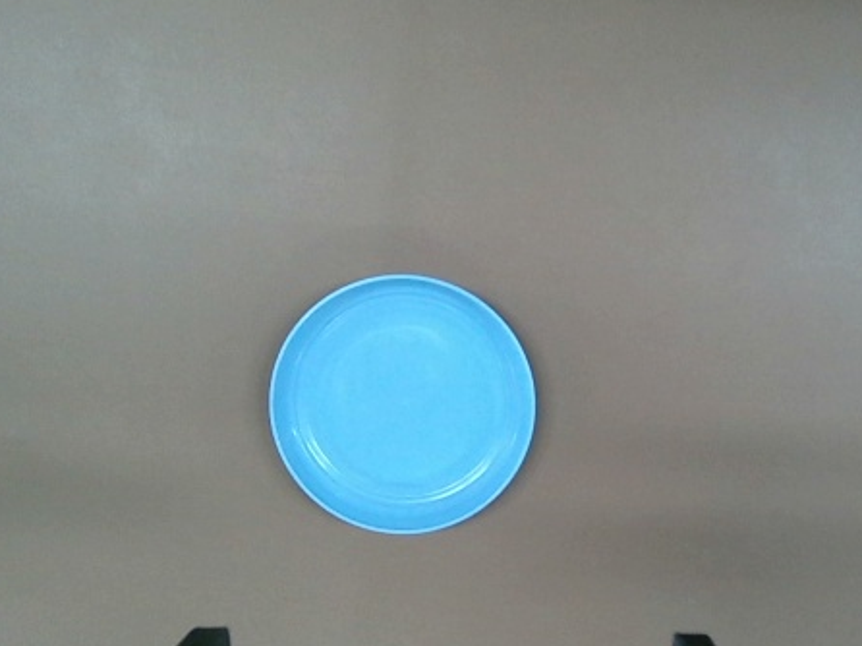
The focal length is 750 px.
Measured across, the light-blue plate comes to 20 centimeters.
